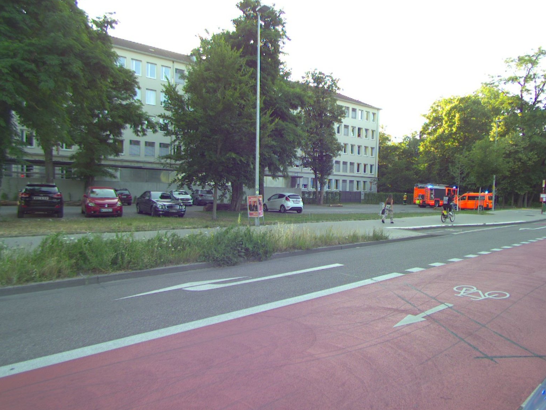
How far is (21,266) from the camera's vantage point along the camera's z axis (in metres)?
6.27

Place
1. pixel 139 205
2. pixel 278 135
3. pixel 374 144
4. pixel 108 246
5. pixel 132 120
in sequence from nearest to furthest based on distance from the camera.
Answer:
pixel 108 246 < pixel 139 205 < pixel 278 135 < pixel 132 120 < pixel 374 144

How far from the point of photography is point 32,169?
3853cm

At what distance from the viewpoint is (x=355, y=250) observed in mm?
10076

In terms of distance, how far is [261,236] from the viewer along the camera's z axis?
9.17m

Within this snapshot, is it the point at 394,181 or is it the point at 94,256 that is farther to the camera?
the point at 394,181

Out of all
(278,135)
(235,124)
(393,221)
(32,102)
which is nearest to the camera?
(32,102)

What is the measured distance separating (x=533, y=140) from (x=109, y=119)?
165 feet

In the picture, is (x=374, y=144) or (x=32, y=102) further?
(x=374, y=144)

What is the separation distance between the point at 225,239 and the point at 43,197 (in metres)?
15.1

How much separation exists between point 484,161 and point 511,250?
73.3 feet

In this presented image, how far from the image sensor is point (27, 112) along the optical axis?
13982mm

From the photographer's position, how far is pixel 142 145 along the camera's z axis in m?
44.2

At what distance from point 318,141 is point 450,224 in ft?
83.1

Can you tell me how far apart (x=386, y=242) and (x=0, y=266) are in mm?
10508

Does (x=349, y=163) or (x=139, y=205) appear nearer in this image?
(x=139, y=205)

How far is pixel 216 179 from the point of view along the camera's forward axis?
630 inches

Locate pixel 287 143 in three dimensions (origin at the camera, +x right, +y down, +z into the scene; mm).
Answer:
(1021, -4014, 23661)

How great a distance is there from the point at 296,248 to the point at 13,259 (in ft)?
20.4

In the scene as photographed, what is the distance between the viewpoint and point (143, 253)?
7.54 meters

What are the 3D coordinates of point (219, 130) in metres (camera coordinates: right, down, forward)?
(-2.62, -3.55, 17.23)

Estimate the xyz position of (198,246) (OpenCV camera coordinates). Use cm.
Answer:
(-179, 95, 849)

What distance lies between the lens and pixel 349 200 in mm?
51636
